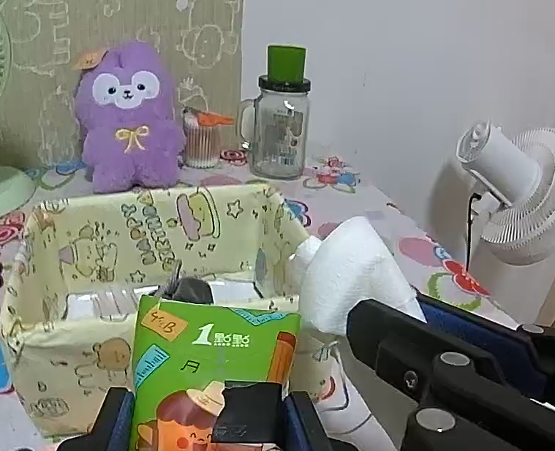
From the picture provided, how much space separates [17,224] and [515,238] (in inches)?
31.61

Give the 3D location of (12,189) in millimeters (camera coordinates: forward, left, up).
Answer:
(517, 343, 56)

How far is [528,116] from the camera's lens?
0.95m

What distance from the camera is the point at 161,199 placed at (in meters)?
0.34

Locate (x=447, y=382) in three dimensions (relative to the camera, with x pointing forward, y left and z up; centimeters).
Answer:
(8.2, -3.5, -3.0)

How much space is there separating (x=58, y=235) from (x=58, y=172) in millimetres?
341

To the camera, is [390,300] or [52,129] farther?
[52,129]

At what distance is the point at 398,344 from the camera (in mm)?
110

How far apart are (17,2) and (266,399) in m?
0.66

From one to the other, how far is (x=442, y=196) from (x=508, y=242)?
0.23 metres

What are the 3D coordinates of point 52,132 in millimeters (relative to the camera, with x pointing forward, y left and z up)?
(626, 341, 154)

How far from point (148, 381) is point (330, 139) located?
2.408 feet

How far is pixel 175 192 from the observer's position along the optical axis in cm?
34.7

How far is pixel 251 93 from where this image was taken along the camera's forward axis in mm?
717

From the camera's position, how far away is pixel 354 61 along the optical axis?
0.75 meters

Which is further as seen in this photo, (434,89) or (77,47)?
(434,89)

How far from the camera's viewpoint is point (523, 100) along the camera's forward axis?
3.033ft

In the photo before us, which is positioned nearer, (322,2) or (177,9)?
(177,9)

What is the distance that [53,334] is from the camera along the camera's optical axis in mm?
197

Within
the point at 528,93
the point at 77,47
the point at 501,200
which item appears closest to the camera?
the point at 77,47

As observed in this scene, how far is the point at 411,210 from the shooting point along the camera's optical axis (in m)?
0.95

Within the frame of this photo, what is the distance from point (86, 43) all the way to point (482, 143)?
667 mm

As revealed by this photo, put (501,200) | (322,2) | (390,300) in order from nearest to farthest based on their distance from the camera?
1. (390,300)
2. (322,2)
3. (501,200)
